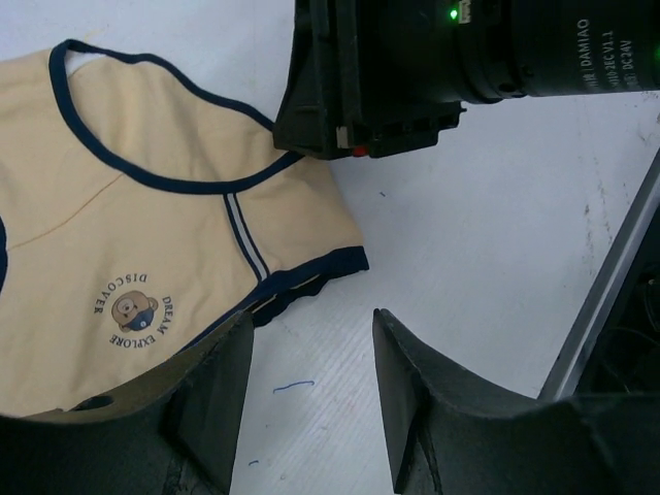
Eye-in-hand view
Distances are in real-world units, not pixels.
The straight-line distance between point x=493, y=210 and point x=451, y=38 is 17.9 cm.
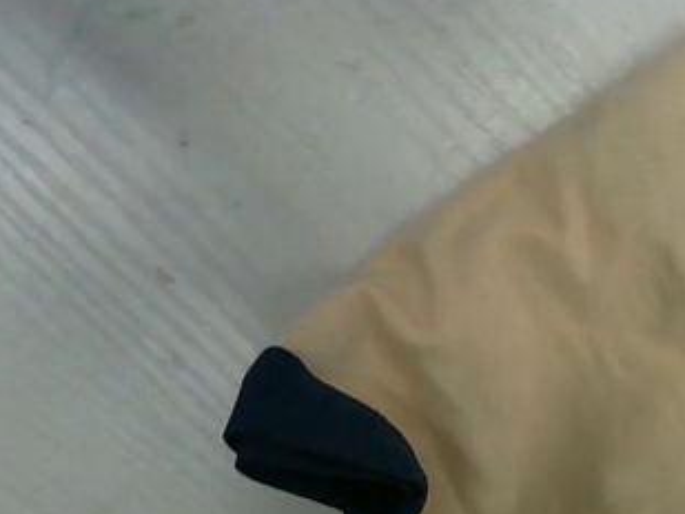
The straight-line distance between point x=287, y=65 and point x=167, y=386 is 6.2 cm.
